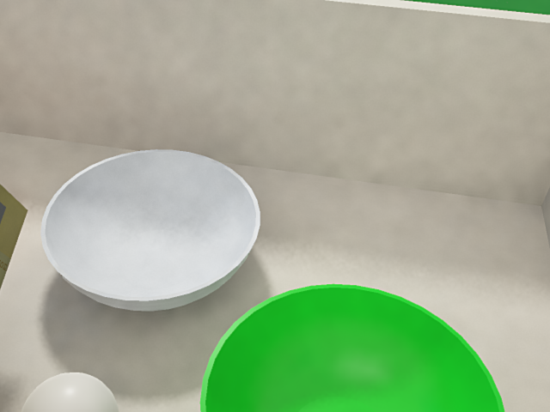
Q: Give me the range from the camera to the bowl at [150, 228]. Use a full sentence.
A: By my estimate, the bowl at [150, 228] is 52.7 centimetres from the camera.
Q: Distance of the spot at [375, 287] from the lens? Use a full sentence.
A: In camera coordinates, the spot at [375, 287] has a depth of 49.8 centimetres.
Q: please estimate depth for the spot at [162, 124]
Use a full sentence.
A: From where the picture was taken, the spot at [162, 124] is about 58.2 centimetres away.
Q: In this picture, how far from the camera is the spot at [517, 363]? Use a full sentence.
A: From the viewpoint of this photo, the spot at [517, 363] is 45.3 centimetres away.
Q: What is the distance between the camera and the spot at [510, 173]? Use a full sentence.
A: Looking through the camera, the spot at [510, 173] is about 55.7 centimetres away.
